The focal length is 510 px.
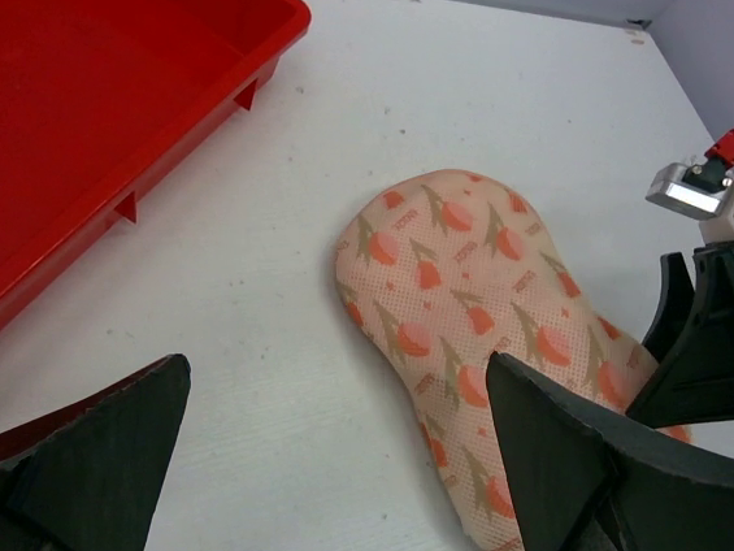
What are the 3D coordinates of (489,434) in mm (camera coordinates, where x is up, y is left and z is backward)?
(-100, -77, -317)

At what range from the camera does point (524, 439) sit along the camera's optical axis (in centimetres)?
11.5

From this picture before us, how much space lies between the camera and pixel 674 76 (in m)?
0.774

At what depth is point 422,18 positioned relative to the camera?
1.960 ft

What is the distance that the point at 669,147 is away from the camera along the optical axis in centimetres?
68.0

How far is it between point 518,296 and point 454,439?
0.119 meters

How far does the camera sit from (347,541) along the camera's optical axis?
0.332 metres

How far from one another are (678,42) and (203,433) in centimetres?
92.3

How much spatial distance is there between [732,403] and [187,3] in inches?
20.45

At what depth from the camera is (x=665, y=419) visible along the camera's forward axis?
1.045ft

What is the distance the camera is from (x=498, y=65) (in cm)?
61.3

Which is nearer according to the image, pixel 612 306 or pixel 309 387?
pixel 309 387

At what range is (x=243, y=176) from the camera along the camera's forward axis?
0.419 metres

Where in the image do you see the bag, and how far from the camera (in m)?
(481,321), 0.354 m

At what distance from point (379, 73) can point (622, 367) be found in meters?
0.367

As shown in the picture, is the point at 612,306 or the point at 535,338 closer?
the point at 535,338

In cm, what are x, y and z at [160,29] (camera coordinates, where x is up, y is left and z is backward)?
(21.7, 18.2, -44.4)

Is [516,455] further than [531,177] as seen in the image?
No
